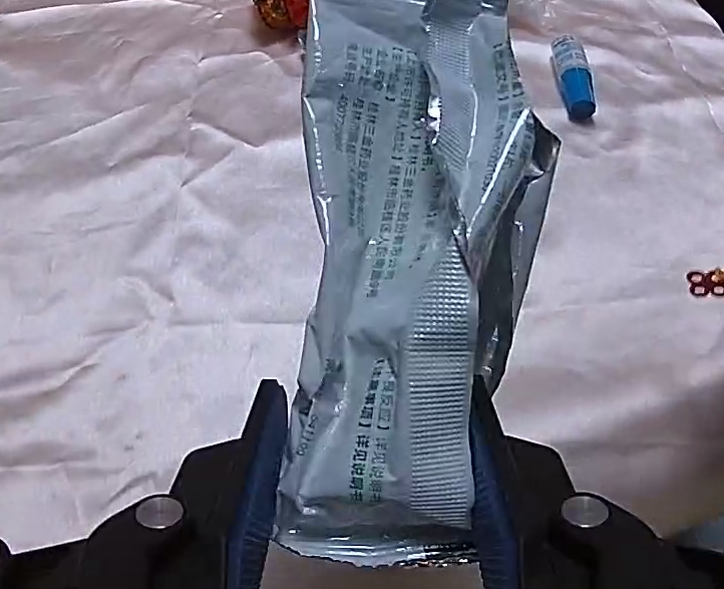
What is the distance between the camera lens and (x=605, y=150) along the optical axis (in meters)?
0.296

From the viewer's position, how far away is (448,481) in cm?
9.9

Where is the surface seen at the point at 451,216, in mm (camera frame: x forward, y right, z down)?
(104, 15, -13)

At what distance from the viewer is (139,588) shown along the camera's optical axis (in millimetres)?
65

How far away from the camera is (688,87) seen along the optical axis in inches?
13.22

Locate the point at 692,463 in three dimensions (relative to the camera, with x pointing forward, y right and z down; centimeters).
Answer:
(20.9, 12.7, 6.8)

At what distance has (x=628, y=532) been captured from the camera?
0.073m

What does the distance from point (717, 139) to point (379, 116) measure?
0.956 ft

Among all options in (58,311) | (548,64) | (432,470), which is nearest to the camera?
(432,470)

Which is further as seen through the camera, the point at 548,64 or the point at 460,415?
the point at 548,64

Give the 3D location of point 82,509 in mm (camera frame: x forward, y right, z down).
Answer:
(180, -91, 72)

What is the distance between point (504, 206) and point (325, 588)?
0.462ft

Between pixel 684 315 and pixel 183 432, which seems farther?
pixel 684 315

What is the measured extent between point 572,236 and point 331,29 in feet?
0.586

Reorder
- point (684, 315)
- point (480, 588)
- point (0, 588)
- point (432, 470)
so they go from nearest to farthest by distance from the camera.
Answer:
point (0, 588)
point (432, 470)
point (480, 588)
point (684, 315)

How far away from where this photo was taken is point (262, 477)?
0.094 meters

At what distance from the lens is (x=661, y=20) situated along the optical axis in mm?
378

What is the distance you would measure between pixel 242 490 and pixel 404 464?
0.028m

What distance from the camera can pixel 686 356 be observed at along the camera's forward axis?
0.231 meters

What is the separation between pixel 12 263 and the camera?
0.231m

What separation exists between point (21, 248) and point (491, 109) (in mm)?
212

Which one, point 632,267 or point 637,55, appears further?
point 637,55
